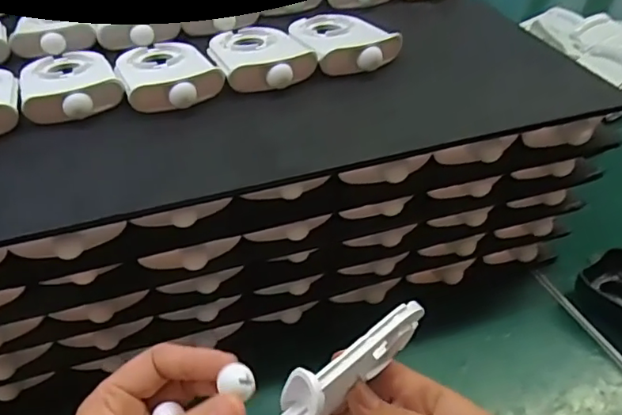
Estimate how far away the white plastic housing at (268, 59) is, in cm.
36.1
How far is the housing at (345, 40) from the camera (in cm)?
37.2
